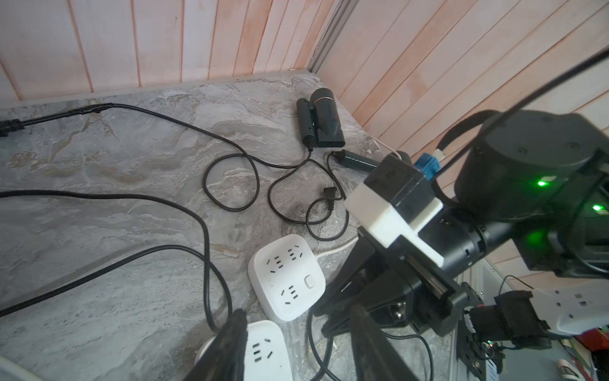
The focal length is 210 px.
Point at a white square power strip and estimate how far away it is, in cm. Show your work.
Position in the image: (284, 270)
Opposite edges: (256, 293), (317, 263)
Size in the image = √((317 − 256)² + (293 − 263)²) = 68 px
Actual size ≈ 9.8 cm
Depth = focal length × actual size ÷ size in the image = 210 × 9.8 ÷ 68 = 30.3 cm
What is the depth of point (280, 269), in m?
0.293
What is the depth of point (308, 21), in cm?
57.4
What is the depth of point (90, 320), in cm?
20.4
